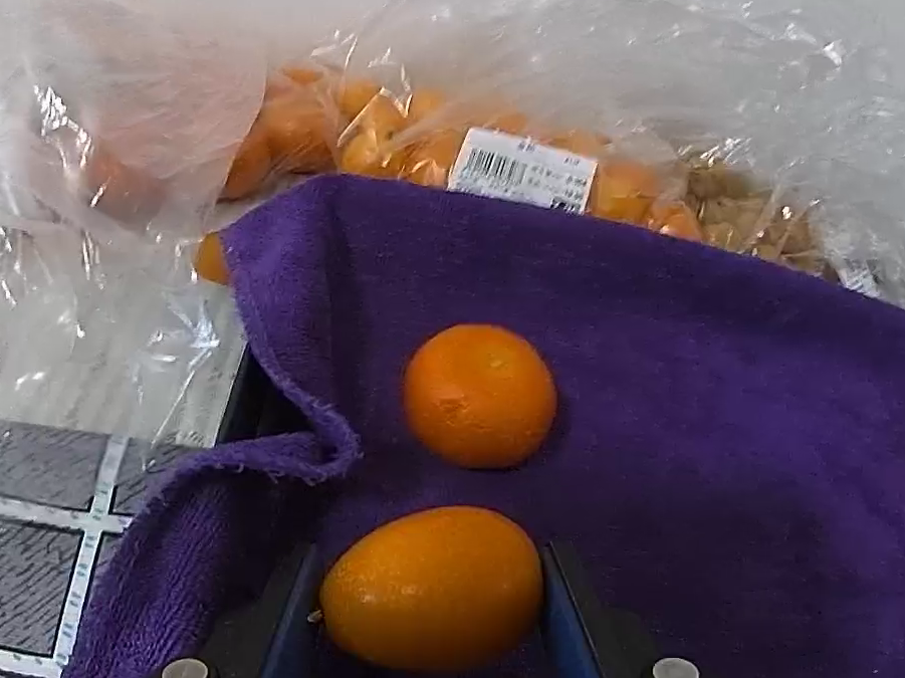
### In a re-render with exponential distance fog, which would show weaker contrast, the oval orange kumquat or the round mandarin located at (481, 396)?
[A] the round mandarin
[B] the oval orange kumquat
A

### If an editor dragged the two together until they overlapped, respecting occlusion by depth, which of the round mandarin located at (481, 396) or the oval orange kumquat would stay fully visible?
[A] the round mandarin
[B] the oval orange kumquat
B

